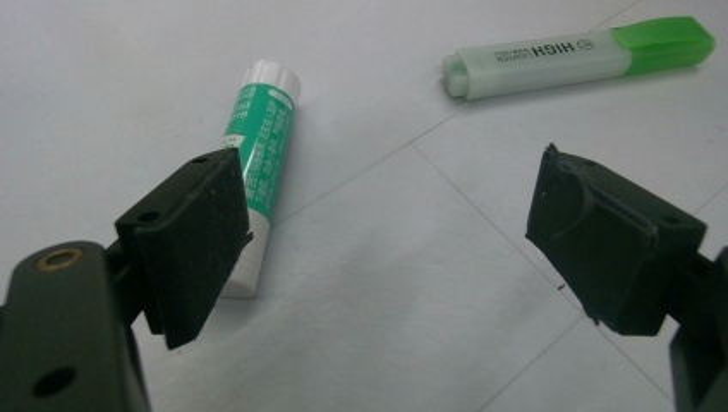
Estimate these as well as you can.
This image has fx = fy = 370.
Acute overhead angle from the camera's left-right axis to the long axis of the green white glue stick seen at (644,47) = 9°
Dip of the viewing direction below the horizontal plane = 61°
